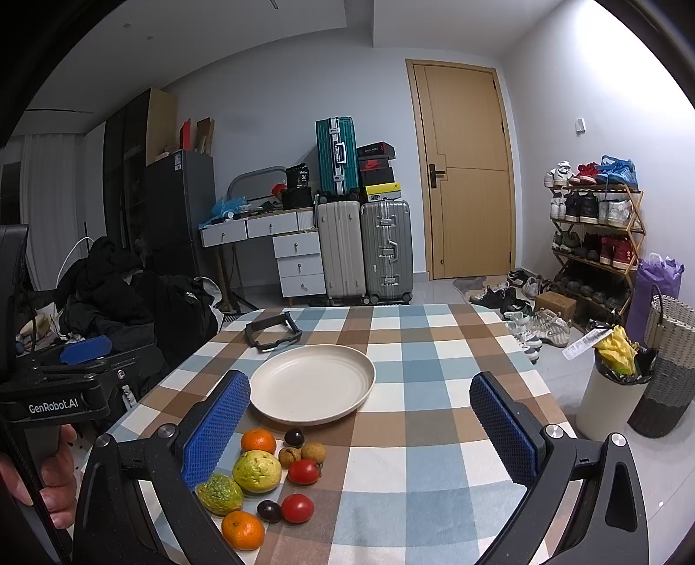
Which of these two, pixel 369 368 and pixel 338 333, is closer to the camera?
pixel 369 368

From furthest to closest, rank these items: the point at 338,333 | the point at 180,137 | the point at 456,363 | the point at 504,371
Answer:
the point at 180,137
the point at 338,333
the point at 456,363
the point at 504,371

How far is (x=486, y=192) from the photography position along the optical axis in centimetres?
214.0

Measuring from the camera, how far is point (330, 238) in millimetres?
1845

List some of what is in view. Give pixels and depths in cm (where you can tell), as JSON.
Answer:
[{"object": "white bin", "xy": [613, 391]}, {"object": "empty cream plate", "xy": [312, 389], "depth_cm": 39.0}]

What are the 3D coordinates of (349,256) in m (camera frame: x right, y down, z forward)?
(-0.080, -0.318, 1.885)

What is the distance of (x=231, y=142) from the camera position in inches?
79.47

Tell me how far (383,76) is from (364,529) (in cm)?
279.0

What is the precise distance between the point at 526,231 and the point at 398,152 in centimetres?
141.8

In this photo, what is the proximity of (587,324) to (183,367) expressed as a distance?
1.79 meters

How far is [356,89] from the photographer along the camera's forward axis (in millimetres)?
1854

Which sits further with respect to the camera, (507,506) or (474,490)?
(474,490)

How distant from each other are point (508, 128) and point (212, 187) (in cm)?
291.7

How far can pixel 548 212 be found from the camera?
1.73 m

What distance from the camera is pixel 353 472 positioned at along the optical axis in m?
0.25

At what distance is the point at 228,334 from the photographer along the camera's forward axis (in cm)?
61.3

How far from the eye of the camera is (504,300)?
5.133 ft

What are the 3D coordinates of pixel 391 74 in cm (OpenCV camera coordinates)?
(28.7, -207.9, 178.5)
